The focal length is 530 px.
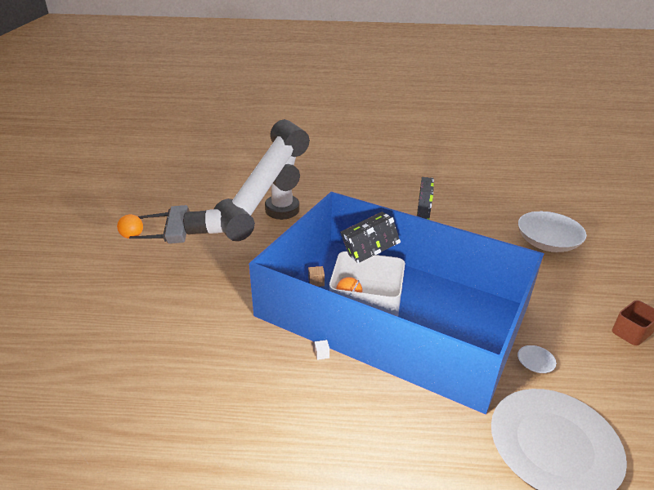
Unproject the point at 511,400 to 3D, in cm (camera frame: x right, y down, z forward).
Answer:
(39.4, 33.3, 114.1)

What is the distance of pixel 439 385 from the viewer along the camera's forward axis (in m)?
1.152

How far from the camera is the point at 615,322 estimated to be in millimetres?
1320

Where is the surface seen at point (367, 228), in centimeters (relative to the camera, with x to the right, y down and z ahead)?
(10.4, -4.3, 137.6)

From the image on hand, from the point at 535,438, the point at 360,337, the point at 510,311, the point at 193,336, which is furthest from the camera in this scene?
the point at 510,311

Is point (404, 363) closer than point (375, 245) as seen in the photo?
Yes

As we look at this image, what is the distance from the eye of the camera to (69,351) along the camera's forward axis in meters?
1.257

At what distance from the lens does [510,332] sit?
3.568ft

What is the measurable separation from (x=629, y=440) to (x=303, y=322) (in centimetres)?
72.6

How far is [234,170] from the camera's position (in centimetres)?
201.6

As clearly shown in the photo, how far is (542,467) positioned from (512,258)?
1.698 ft

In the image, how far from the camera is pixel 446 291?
57.12 inches

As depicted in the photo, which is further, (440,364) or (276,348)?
(276,348)

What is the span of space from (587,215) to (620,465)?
979 mm

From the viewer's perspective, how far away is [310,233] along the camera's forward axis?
4.902 ft

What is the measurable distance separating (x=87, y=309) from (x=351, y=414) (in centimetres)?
74.0

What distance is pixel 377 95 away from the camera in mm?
2693
